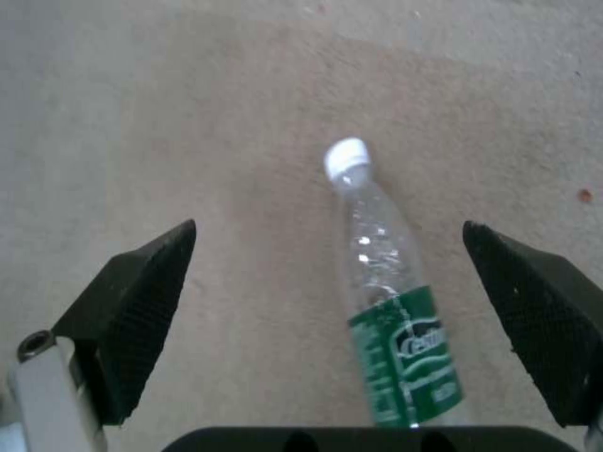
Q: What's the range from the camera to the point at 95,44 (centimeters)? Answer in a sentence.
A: The z-distance from the camera to the point at 95,44 is 30.3 centimeters.
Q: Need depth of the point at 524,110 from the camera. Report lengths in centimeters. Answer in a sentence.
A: The point at 524,110 appears at a camera distance of 21.8 centimeters.
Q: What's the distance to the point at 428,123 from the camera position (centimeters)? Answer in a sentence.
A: The camera depth at the point at 428,123 is 22.9 centimeters.
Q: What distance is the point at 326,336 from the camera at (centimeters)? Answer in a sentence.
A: The camera sees the point at 326,336 at a depth of 21.7 centimeters.
